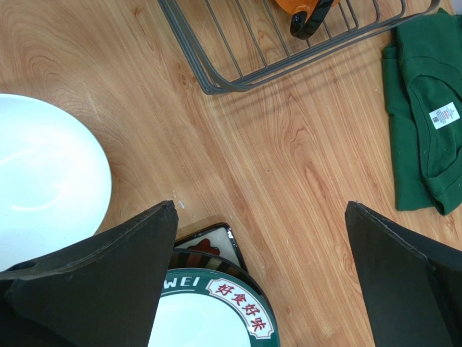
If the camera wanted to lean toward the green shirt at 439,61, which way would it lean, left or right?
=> Right.
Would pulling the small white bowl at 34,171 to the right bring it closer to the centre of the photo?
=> Yes.
